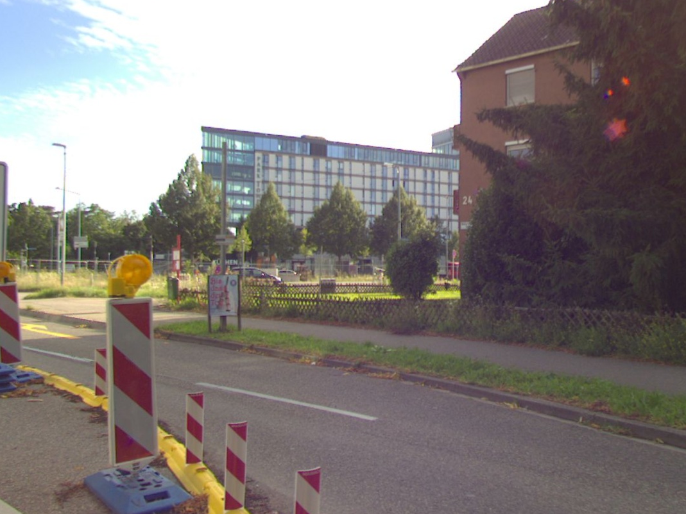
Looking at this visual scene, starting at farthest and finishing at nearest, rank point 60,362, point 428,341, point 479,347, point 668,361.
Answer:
point 428,341
point 479,347
point 60,362
point 668,361

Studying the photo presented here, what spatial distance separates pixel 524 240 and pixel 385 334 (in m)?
6.14

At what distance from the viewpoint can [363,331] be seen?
14.2 metres

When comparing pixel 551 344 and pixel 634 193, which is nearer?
pixel 551 344

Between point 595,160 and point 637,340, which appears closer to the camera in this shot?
point 637,340

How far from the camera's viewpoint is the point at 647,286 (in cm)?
1016

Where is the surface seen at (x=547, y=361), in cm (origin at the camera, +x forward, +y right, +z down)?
(959, 312, 155)

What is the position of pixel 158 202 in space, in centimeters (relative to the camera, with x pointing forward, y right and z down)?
(7875, -2212, -647)

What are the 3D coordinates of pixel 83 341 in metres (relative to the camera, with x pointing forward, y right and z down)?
(13.69, -5.39, 1.71)

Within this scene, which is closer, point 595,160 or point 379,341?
point 379,341

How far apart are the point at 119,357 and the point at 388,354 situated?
14.8 feet

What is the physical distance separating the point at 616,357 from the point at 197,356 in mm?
6827

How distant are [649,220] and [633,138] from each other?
1.77m

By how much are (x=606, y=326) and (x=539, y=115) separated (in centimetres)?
669

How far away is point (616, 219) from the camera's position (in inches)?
414

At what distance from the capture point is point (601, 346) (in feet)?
32.8

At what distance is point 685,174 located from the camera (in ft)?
39.7

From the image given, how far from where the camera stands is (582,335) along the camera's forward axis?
34.2 ft

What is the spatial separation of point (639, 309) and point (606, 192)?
2301 millimetres

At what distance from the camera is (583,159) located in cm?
1365

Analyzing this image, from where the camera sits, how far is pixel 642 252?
9.45m

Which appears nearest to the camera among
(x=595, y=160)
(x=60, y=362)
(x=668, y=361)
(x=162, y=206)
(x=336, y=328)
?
(x=668, y=361)

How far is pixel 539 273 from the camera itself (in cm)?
1495
